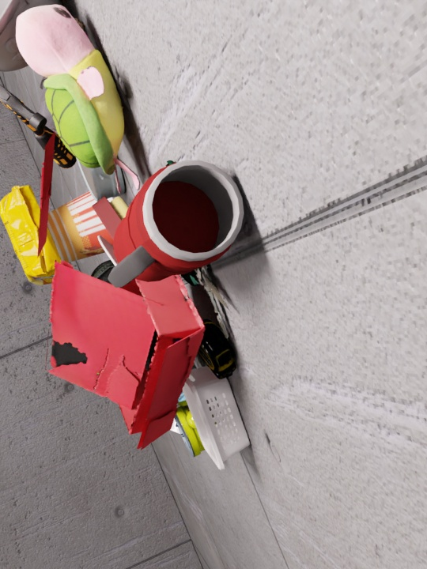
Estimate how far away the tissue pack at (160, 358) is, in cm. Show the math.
Opposite edges: (85, 387), (201, 323)
True span ≈ 20.8 cm
Span in the image = √((201 - 85)² + (387 - 323)²) = 132 px
Focal length ≈ 730 px
Depth = focal length · true span / span in the image = 730 · 20.8 / 132 = 115.0 cm
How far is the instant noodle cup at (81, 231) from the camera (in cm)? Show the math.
Opposite edges: (44, 247), (103, 224)
True span ≈ 11.3 cm
Span in the image = √((103 - 44)² + (247 - 224)²) = 63 px
Depth = focal length · true span / span in the image = 730 · 11.3 / 63 = 130.9 cm
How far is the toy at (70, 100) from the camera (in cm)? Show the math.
Opposite edges: (38, 5), (115, 173)
True span ≈ 21.7 cm
Span in the image = √((115 - 38)² + (173 - 5)²) = 185 px
Depth = focal length · true span / span in the image = 730 · 21.7 / 185 = 85.6 cm
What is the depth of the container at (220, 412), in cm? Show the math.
Opposite edges: (192, 368), (227, 460)
True span ≈ 12.8 cm
Span in the image = √((227 - 192)² + (460 - 368)²) = 98 px
Depth = focal length · true span / span in the image = 730 · 12.8 / 98 = 95.3 cm
